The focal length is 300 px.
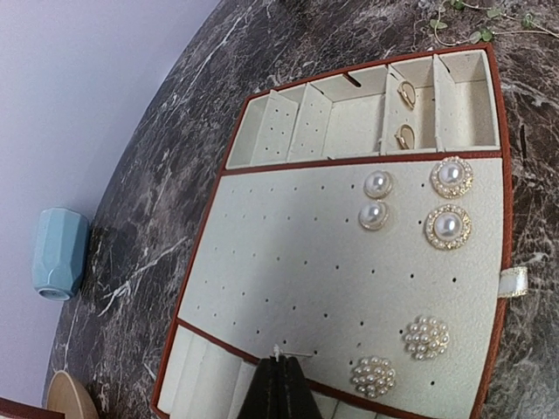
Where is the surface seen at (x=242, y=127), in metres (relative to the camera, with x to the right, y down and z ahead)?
(-0.019, -0.053, 0.188)

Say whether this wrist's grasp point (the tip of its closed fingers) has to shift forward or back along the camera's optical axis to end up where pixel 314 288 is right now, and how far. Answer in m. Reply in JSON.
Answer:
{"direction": "forward", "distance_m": 0.019}

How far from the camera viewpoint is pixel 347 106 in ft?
0.527

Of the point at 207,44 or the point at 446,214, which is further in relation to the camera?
the point at 207,44

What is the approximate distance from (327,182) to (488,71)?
0.289 feet

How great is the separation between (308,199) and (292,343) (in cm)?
6.1

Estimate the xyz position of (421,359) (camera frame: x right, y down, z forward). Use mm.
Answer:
(46, 46, 76)

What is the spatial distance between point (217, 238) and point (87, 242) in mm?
324

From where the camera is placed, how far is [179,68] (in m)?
0.413

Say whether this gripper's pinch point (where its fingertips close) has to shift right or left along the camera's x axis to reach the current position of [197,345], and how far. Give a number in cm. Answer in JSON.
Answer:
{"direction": "left", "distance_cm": 4.0}

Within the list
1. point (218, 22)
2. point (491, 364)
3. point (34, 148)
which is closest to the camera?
point (491, 364)

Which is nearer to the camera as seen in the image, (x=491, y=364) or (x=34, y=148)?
(x=491, y=364)

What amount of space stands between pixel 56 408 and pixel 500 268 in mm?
455

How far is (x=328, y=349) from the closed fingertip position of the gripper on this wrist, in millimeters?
19

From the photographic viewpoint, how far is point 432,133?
4.64 inches

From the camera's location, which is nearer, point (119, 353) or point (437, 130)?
point (437, 130)

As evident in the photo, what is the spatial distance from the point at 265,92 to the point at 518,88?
0.150 m

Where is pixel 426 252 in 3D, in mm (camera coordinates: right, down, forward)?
(51, 14, 89)

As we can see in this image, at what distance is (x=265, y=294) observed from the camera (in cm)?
12.5

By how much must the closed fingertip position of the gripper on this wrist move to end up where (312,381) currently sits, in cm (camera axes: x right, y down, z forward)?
(1.2, 0.8, 0.3)

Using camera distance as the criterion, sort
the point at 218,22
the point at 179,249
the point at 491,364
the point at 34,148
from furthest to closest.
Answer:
1. the point at 218,22
2. the point at 34,148
3. the point at 179,249
4. the point at 491,364

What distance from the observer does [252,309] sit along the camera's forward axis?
12.6 centimetres

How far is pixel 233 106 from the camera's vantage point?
251mm

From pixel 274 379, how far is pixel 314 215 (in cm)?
6.8

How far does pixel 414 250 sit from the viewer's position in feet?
0.301

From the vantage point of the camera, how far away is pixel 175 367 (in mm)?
145

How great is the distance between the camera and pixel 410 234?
0.095 metres
